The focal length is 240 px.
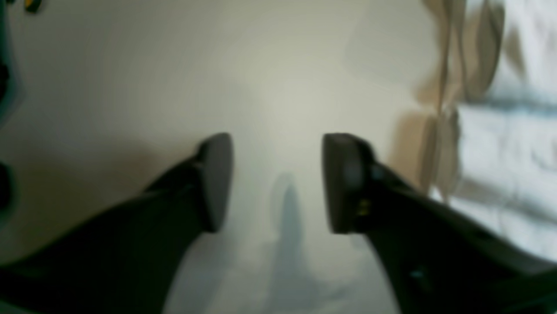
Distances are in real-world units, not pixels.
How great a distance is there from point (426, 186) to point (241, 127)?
0.162 meters

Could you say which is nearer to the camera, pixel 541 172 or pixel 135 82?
pixel 541 172

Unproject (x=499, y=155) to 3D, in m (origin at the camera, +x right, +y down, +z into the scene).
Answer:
(0.158, -0.003, 0.171)

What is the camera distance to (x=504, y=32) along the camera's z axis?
16.8 centimetres

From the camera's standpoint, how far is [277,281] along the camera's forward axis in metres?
0.208

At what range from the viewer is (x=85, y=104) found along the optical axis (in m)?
0.247

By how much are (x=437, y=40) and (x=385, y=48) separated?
3.8 centimetres

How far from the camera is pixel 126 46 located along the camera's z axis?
0.241m

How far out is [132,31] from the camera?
0.240m

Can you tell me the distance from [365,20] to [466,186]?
155 millimetres

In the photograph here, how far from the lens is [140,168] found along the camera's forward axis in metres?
0.228

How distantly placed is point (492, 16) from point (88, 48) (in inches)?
14.80

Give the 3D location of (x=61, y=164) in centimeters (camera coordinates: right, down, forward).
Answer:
(-23.1, 0.5, 24.2)

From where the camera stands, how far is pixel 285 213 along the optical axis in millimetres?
212

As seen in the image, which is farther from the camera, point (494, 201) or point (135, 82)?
point (135, 82)

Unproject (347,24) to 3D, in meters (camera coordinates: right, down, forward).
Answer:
(0.055, -0.116, 0.204)

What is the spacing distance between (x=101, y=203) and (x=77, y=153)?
61mm

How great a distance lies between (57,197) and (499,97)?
402 mm

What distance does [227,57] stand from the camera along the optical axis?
22.1 centimetres

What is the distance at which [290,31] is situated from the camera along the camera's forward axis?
213 millimetres
